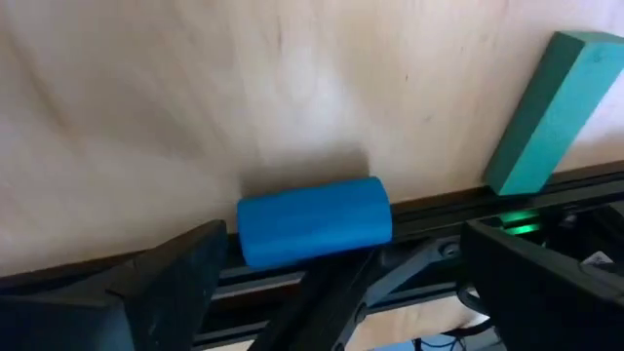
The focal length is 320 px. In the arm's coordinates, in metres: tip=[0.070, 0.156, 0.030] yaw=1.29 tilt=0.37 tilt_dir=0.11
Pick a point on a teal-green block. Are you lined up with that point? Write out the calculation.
Teal-green block: pixel (581, 63)
Going straight down, the gripper lands at: (326, 167)
Error right in the image: about 0.089 m
Error up in the image: about 0.043 m
Image right, in the arm's axes = (cos(yaw), sin(yaw)) = (cos(1.29), sin(1.29)) = (0.277, 0.961)
Image up, in the arm's axes = (-sin(yaw), cos(yaw)) = (-0.961, 0.277)
Move = error right * image right + error up * image up = 0.089 * (0.277, 0.961) + 0.043 * (-0.961, 0.277) = (-0.017, 0.097) m
Target = tip + move = (0.070, 0.156) + (-0.017, 0.097) = (0.053, 0.253) m
Length of the move = sqrt((-0.017)^2 + 0.097^2) = 0.098 m
Lined up (within 0.02 m)? 0.098 >= 0.02, so no
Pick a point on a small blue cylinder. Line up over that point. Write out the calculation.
Small blue cylinder: pixel (310, 222)
Going straight down, the gripper lands at: (326, 167)
Error right in the image: about -0.010 m
Error up in the image: about -0.010 m
Image right, in the arm's axes = (cos(yaw), sin(yaw)) = (cos(1.29), sin(1.29)) = (0.277, 0.961)
Image up, in the arm's axes = (-sin(yaw), cos(yaw)) = (-0.961, 0.277)
Move = error right * image right + error up * image up = -0.010 * (0.277, 0.961) + (-0.010) * (-0.961, 0.277) = (0.007, -0.012) m
Target = tip + move = (0.070, 0.156) + (0.007, -0.012) = (0.077, 0.144) m
Length of the move = sqrt(0.007^2 + (-0.012)^2) = 0.014 m
Lined up before moving (within 0.02 m)? 0.014 < 0.02, so yes
